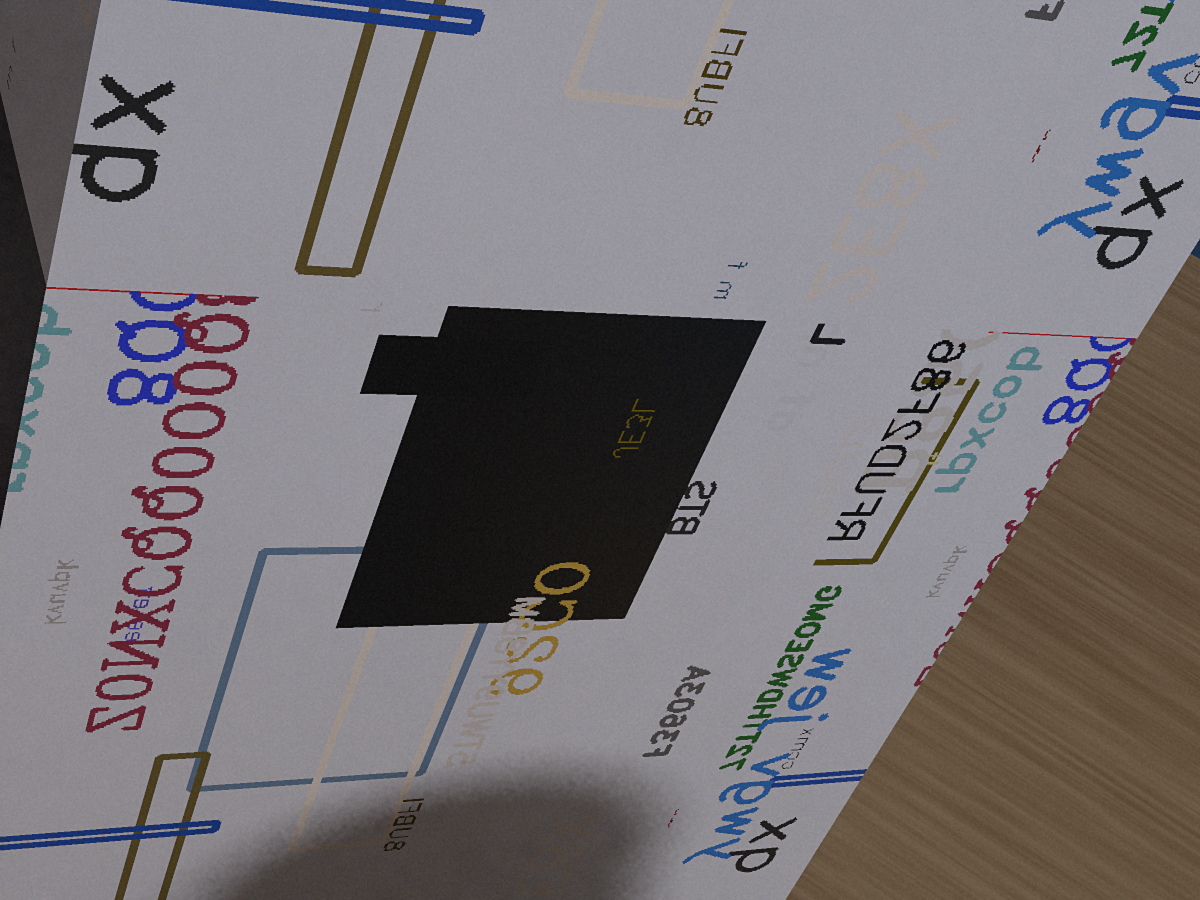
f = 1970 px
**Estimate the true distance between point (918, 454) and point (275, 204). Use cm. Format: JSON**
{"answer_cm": 10.7}

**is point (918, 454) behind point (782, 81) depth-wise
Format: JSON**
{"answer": true}

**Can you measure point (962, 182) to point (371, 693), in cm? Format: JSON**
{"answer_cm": 10.5}

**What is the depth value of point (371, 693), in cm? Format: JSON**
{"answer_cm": 27.1}

